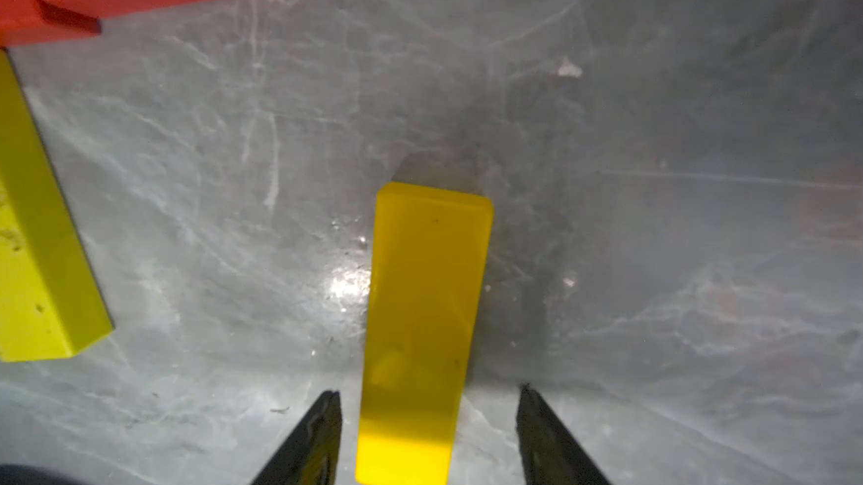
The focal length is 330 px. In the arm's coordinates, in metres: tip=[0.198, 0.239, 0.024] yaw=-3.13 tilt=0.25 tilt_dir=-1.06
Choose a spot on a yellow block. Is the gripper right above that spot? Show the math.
Yellow block: pixel (432, 224)
Going straight down, the gripper lands at: (418, 410)
Error right in the image ≈ 0.004 m
Error up in the image ≈ 0.052 m
Image right, in the arm's axes = (cos(yaw), sin(yaw)) = (cos(-3.13), sin(-3.13)) = (-1.000, -0.012)
Image up, in the arm's axes = (-sin(yaw), cos(yaw)) = (0.012, -1.000)
Move = error right × image right + error up × image up = 0.004 × (-1.000, -0.012) + 0.052 × (0.012, -1.000) = (-0.003, -0.052) m
Target = tip + move = (0.198, 0.239) + (-0.003, -0.052) = (0.195, 0.187) m
Distance to move = √((-0.003)² + (-0.052)²) = 0.052 m
Lined up (within 0.02 m)? 0.052 ≥ 0.02, so no
